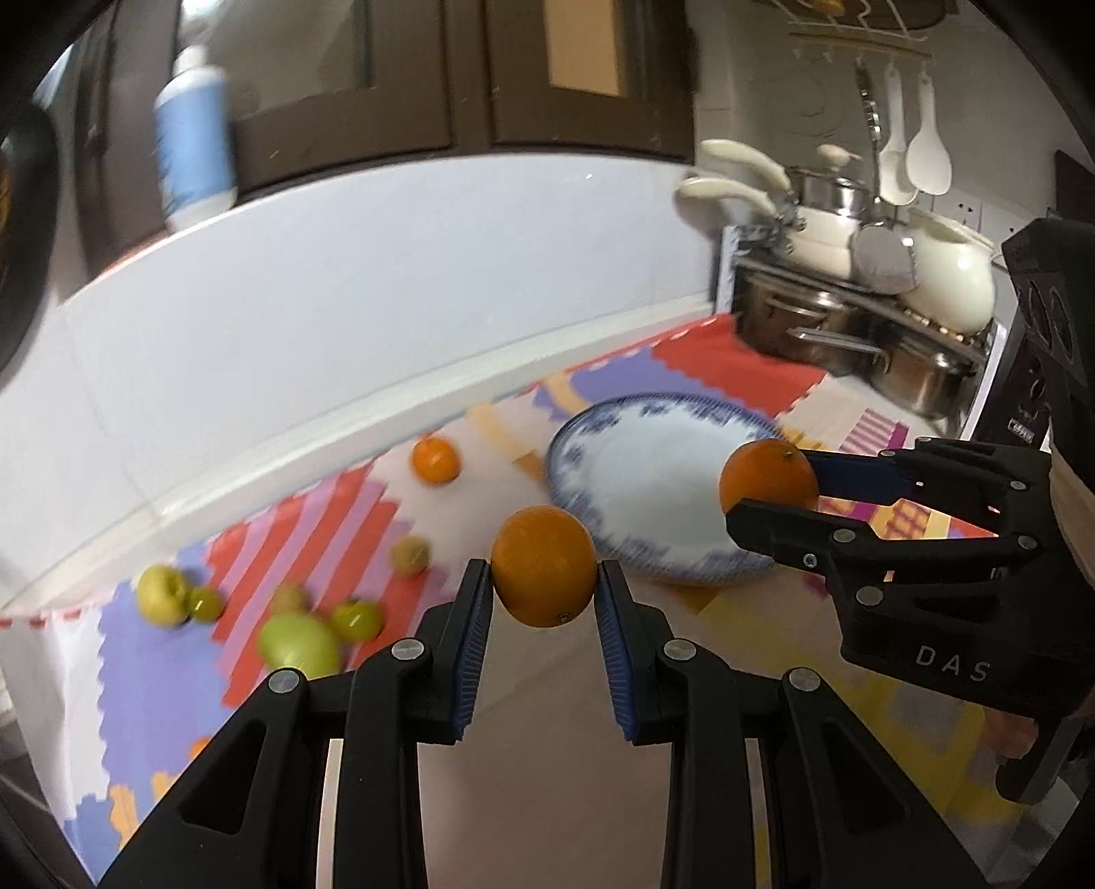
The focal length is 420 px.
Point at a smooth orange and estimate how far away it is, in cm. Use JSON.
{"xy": [544, 567], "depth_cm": 10.7}
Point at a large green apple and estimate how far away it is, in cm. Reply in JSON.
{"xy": [300, 643], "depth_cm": 17.7}
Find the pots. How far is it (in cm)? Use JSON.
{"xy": [855, 321], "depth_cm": 40.6}
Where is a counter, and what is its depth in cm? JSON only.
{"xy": [540, 786], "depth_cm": 15.5}
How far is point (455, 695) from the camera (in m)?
0.069
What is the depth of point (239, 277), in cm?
22.0
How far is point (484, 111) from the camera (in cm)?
30.8
